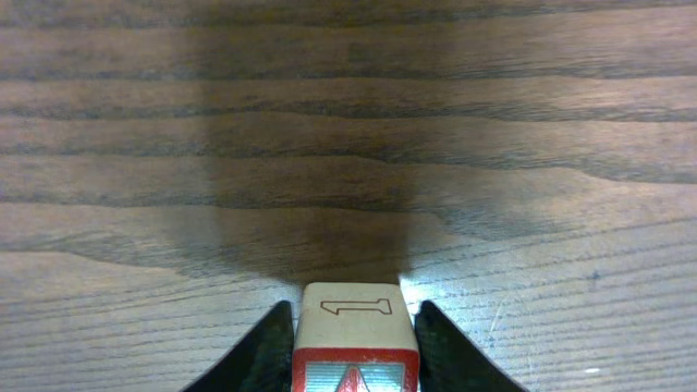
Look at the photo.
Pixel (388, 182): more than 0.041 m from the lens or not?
Yes.
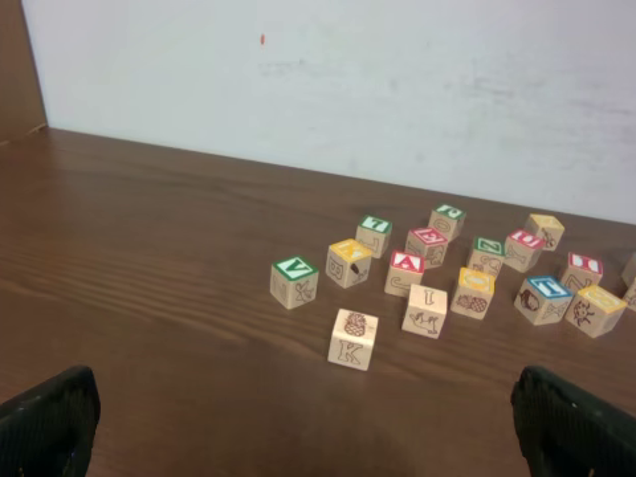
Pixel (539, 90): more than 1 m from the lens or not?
No.
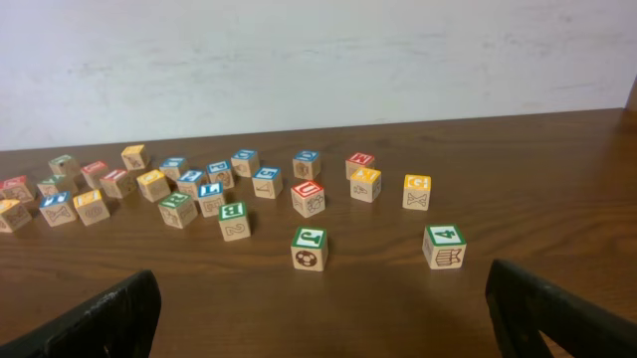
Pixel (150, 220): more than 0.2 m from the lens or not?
Yes.
